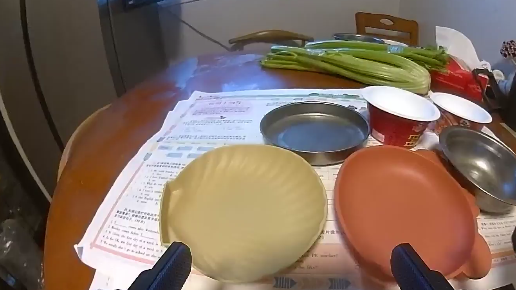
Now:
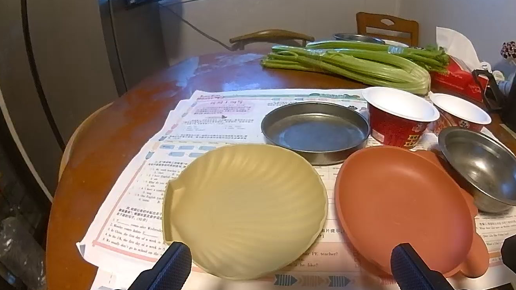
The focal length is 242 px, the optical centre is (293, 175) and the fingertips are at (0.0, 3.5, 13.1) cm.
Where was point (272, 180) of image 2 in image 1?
[271, 181]
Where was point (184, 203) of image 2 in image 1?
[182, 204]
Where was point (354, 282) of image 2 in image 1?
[354, 285]
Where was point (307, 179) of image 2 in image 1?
[306, 180]
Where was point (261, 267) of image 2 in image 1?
[260, 269]
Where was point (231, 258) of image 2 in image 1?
[230, 260]
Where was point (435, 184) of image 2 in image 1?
[436, 183]
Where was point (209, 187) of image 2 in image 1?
[208, 189]
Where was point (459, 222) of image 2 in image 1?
[460, 222]
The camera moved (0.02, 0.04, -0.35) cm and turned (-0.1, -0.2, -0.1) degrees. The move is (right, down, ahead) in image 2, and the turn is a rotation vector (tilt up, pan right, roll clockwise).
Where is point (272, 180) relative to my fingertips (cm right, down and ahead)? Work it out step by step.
Same point in image 1: (271, 181)
Lens distortion: small
With the camera's turn undone = (271, 181) rotated by (0.1, 0.2, 0.1) degrees = (272, 181)
Disparity in y = 181 - 180 = 1 px, too small to triangulate
Estimated depth ≈ 23.9 cm
Right of the camera = (x - centre x) * depth / focal length = (272 - 293) * 23.9 / 242 = -2.1 cm
Down from the camera = (y - centre y) * depth / focal length = (180 - 175) * 23.9 / 242 = 0.5 cm
Offset = (right, down, depth) - fingertips = (-2.1, 0.5, 23.9) - (0.0, 3.5, 13.1) = (-2.1, -3.0, 10.8) cm
Between the fingers? no
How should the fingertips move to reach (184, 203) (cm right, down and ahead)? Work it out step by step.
Same point in image 1: (182, 204)
Lens distortion: small
With the camera's turn undone = (182, 204) rotated by (0.1, 0.2, 0.1) degrees = (183, 203)
Disparity in x = 183 - 184 = -1 px, too small to triangulate
Estimated depth ≈ 21.1 cm
Right of the camera ≈ -10.3 cm
Down from the camera ≈ 2.7 cm
Offset = (right, down, depth) - fingertips = (-10.3, 2.7, 21.1) - (0.0, 3.5, 13.1) = (-10.3, -0.8, 8.0) cm
Between the fingers? no
